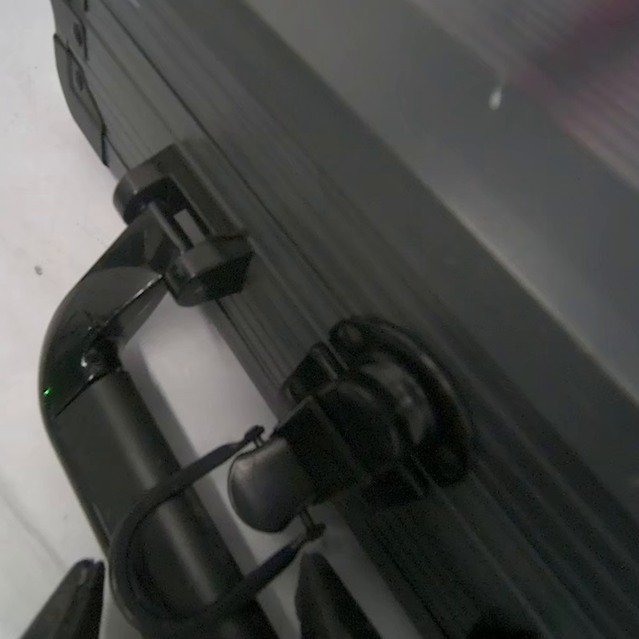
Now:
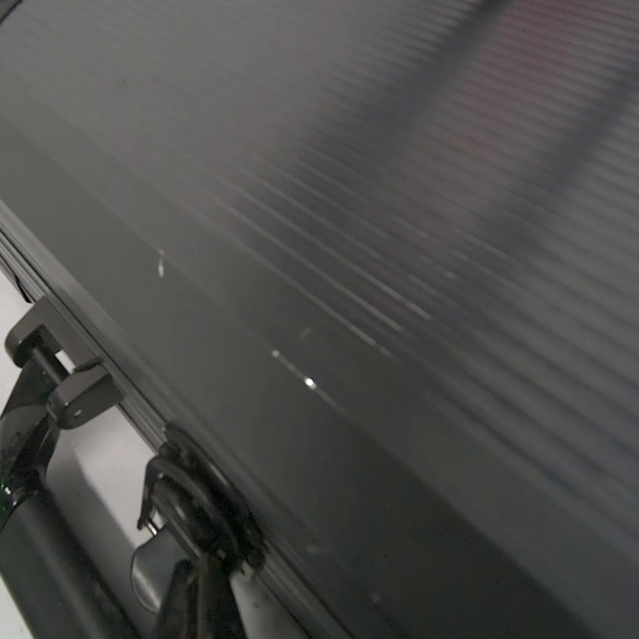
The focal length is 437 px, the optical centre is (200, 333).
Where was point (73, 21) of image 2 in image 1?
out of view
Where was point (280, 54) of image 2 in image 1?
out of view
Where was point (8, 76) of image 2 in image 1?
out of view
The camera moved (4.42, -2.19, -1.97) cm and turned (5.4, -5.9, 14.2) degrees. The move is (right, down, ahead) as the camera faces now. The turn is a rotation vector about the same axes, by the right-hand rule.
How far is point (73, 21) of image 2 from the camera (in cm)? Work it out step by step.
In image 1: out of view, so can't triangulate
Estimated depth ≈ 11.8 cm
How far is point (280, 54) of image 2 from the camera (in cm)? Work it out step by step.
In image 1: out of view, so can't triangulate
Estimated depth ≈ 10.1 cm
